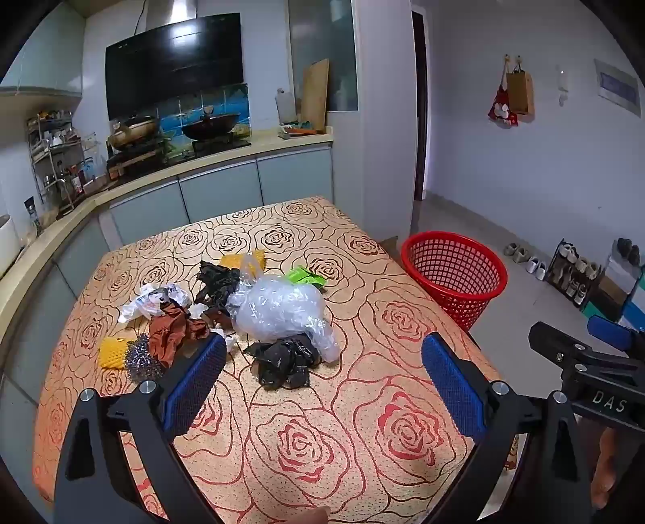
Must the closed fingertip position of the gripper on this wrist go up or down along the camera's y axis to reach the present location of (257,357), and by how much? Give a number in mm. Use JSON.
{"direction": "down", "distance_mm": 45}

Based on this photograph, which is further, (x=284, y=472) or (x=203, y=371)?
(x=284, y=472)

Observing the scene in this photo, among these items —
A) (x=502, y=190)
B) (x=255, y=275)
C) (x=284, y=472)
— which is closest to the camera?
(x=284, y=472)

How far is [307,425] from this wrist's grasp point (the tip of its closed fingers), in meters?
0.129

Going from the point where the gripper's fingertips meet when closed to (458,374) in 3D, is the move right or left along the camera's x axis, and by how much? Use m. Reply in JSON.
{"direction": "right", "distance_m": 0.050}

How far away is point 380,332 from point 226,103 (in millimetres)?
1592

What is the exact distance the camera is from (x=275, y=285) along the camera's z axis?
0.831 ft

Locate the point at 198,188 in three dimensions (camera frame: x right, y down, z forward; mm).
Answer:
(-542, -348, 958)

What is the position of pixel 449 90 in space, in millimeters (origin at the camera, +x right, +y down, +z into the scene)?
(1137, -1588, 1580)

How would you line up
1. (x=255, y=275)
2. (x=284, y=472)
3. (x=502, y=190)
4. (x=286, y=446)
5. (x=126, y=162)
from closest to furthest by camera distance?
1. (x=284, y=472)
2. (x=286, y=446)
3. (x=255, y=275)
4. (x=126, y=162)
5. (x=502, y=190)

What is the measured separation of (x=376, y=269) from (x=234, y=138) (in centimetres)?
128.5

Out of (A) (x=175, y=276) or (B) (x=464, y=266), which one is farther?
(B) (x=464, y=266)

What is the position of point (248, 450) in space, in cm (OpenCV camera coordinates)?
(-6.6, 16.5, 17.3)

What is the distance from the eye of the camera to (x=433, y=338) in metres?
0.100

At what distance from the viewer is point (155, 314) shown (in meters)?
0.270

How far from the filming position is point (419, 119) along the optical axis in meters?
1.915

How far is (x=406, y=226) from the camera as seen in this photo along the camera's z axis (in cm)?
127.8

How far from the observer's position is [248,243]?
0.471m

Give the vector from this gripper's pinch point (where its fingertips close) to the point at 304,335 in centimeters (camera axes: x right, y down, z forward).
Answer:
(-1.8, 3.4, 11.6)

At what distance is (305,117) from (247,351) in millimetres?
1312

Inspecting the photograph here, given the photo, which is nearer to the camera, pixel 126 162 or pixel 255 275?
pixel 255 275

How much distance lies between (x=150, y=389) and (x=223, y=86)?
1597 millimetres

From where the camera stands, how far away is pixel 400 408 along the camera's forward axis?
0.202 metres

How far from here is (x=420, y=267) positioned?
0.504 metres

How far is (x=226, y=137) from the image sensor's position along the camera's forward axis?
3.704ft

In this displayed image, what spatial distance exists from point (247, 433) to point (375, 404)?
0.126 meters

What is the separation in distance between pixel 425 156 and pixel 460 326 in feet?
7.619
